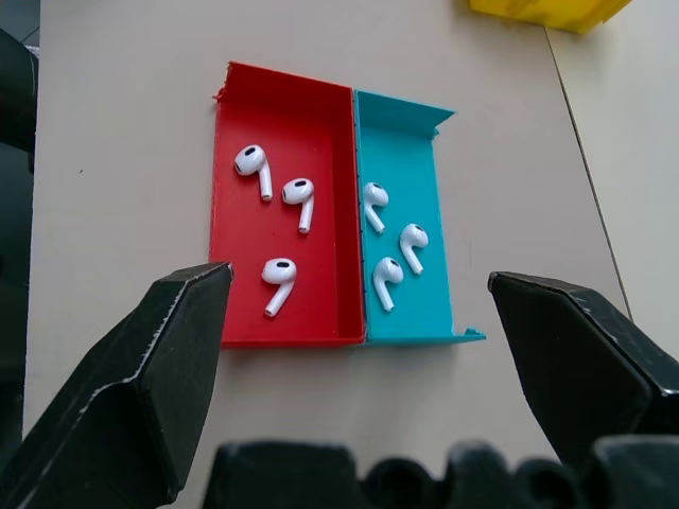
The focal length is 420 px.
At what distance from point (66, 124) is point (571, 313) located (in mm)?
239

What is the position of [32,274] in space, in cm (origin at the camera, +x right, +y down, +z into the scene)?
(-13.7, 0.9, 18.8)

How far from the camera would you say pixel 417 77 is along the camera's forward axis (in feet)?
1.008

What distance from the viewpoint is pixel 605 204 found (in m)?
0.339

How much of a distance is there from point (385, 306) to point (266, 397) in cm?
8.1

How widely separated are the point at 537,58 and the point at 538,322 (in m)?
0.365

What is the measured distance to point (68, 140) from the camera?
8.28 inches

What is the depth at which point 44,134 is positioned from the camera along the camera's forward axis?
207mm

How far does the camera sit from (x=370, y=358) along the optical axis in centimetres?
23.1

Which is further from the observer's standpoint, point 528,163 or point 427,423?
point 528,163

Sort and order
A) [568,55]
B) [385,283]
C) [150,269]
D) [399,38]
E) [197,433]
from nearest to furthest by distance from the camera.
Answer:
1. [197,433]
2. [150,269]
3. [385,283]
4. [399,38]
5. [568,55]

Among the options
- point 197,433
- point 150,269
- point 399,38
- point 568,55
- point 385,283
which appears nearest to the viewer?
point 197,433

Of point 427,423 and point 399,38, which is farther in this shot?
point 399,38

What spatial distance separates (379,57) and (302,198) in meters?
0.137

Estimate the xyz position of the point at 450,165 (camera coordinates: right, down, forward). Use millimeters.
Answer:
(81, -61, 293)

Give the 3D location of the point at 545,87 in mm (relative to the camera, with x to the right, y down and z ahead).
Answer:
(182, -143, 358)

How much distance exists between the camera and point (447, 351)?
24.8 centimetres

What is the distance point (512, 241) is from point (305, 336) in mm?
166

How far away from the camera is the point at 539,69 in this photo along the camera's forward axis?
362 mm

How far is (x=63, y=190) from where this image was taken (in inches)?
7.98

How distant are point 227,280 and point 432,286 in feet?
0.599

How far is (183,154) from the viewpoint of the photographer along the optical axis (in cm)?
23.0

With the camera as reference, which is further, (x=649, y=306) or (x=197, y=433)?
(x=649, y=306)
